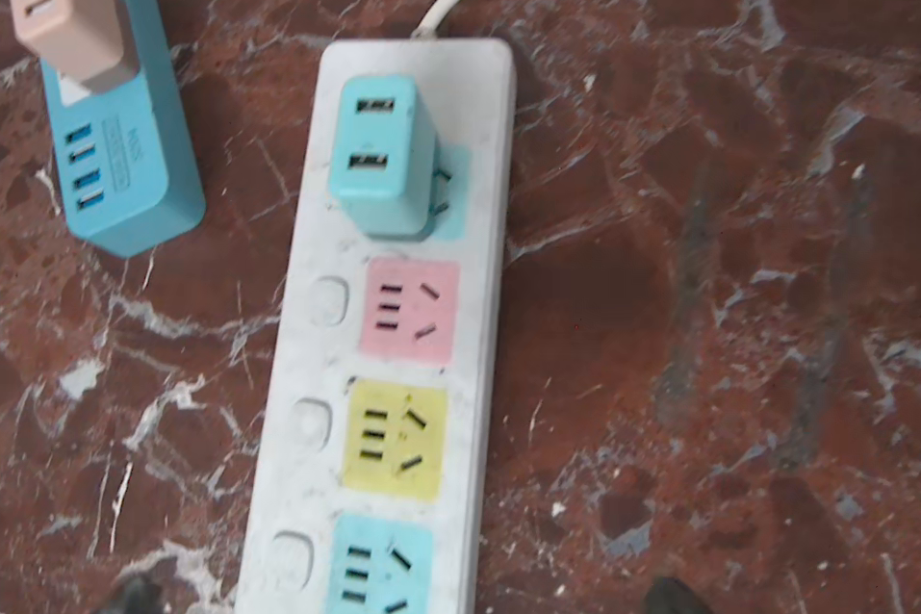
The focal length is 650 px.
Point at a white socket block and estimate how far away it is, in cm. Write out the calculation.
Position in the image: (464, 67)
Edge pixels: (265, 415), (486, 435)
Size in the image = √((486 - 265)² + (435 - 415)²) = 222 px
Actual size ≈ 7.9 cm
Distance = focal length · actual size / size in the image = 650 · 7.9 / 222 = 23.1 cm
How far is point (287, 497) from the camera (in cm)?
22.8
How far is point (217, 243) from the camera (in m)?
0.295
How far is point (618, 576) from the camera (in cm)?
22.6
